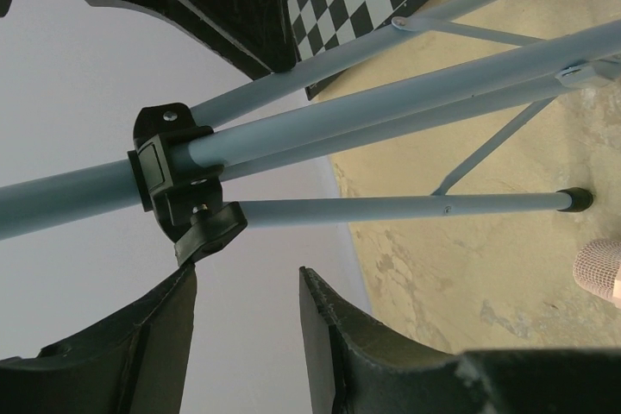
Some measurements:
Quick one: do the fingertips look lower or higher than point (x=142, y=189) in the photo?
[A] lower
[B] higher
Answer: [A]
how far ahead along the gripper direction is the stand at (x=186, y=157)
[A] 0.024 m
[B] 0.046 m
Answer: [A]
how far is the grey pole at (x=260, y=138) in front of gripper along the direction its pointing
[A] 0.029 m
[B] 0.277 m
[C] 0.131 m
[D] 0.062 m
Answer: [A]
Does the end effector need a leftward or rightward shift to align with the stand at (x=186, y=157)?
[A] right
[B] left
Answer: [B]
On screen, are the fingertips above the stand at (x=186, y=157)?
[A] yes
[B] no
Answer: [B]
